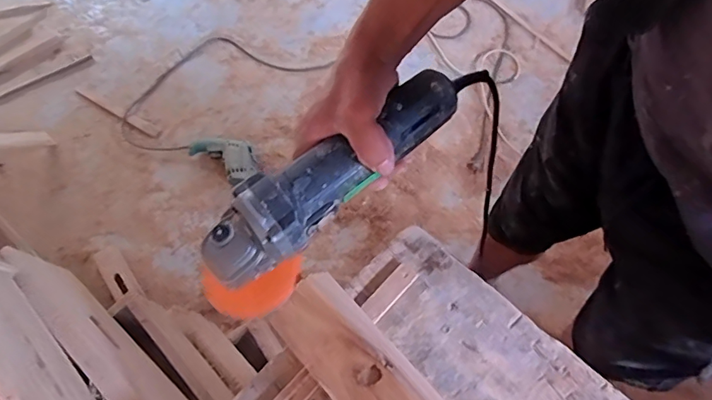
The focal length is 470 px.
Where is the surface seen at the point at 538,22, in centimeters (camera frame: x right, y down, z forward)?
(59.9, -58.7, 157.1)

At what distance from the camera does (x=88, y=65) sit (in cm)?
153.2

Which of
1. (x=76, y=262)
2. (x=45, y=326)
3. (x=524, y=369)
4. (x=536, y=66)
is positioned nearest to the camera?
(x=524, y=369)

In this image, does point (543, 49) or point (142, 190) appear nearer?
point (142, 190)

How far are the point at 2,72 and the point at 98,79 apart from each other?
0.335 metres

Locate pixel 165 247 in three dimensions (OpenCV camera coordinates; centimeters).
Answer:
(-51.2, 12.8, 123.0)

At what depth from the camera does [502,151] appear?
1.410m

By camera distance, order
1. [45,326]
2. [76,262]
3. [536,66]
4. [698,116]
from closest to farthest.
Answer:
[698,116] → [45,326] → [76,262] → [536,66]

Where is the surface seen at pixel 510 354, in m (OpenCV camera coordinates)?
(0.152, 0.153, 0.482)

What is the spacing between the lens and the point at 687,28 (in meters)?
0.282

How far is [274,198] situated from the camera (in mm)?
367

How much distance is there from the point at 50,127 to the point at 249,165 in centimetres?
70.5

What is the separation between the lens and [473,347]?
19.05 inches

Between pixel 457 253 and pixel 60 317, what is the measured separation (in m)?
0.931

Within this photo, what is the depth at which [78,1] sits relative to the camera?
166.9cm

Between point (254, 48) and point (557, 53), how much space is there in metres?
1.009

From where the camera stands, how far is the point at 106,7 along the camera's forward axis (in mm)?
1648

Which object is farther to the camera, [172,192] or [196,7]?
[196,7]

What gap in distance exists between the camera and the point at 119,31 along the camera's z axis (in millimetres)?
1599

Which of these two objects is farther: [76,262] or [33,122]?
[33,122]

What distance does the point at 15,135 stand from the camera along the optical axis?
1.308 m

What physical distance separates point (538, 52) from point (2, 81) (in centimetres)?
178.3

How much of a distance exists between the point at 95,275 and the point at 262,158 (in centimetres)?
56.5
